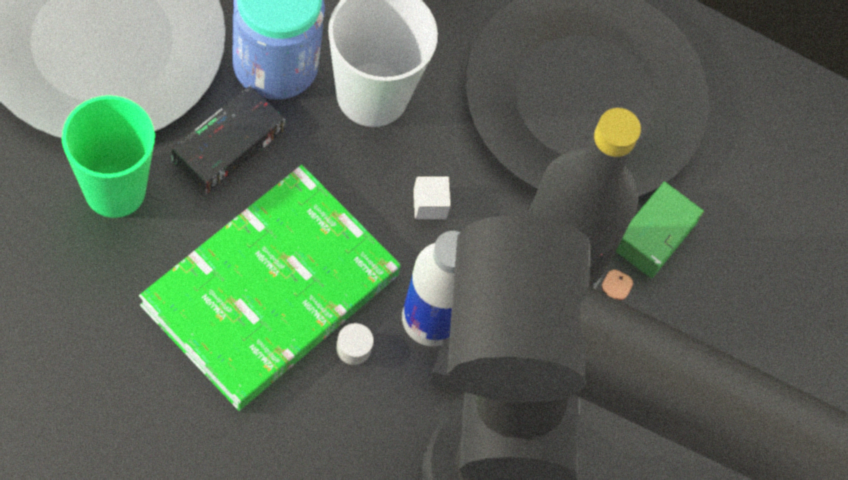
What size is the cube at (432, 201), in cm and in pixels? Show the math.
True size ≈ 3.6 cm
Edges: (432, 177), (432, 218)
Size in pixels = 218 - 177 = 41 px
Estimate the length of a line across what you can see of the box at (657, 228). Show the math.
True size ≈ 7.4 cm
Edges: (631, 262), (684, 196)
Size in pixels = √((684 - 631)² + (262 - 196)²) = 85 px
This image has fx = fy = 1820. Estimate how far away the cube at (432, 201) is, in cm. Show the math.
Depth = focal length · true size / size in pixels = 1820 · 3.6 / 41 = 159.8 cm
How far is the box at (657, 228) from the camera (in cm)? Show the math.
Depth = focal length · true size / size in pixels = 1820 · 7.4 / 85 = 158.4 cm
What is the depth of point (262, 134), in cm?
156.0
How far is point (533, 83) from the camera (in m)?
1.630
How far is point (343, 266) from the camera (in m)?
1.521
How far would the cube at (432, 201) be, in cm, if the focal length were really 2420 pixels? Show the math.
Depth = focal length · true size / size in pixels = 2420 · 3.6 / 41 = 212.5 cm
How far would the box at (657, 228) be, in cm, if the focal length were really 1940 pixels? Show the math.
Depth = focal length · true size / size in pixels = 1940 · 7.4 / 85 = 168.9 cm
